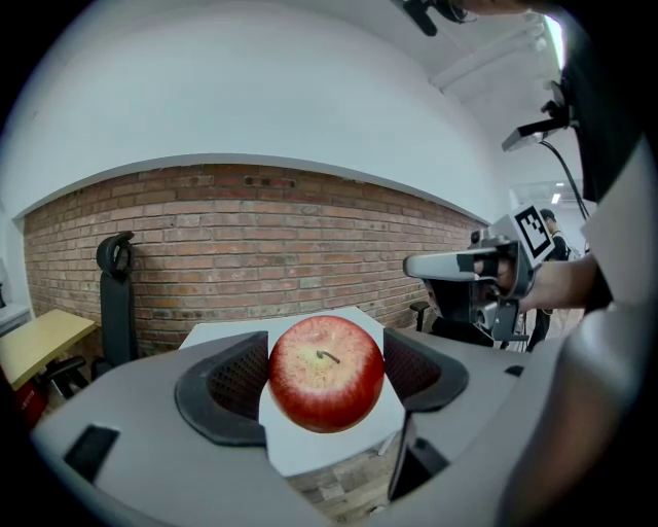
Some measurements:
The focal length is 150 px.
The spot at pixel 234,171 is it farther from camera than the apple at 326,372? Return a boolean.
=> true
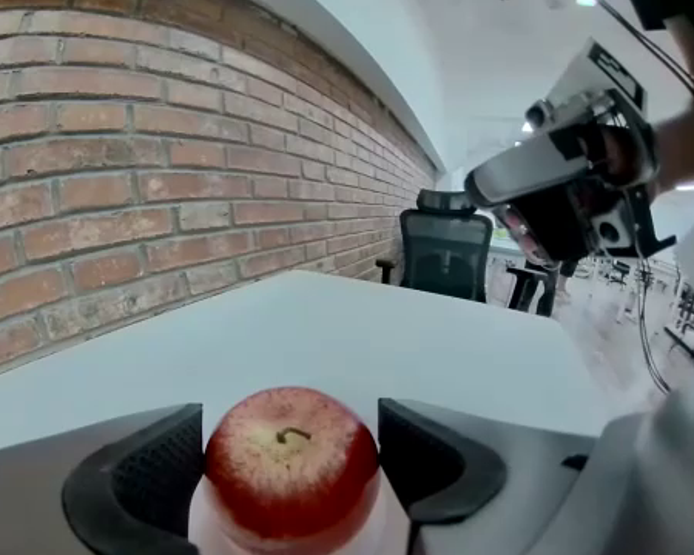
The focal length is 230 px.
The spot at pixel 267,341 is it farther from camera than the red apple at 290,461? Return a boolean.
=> true
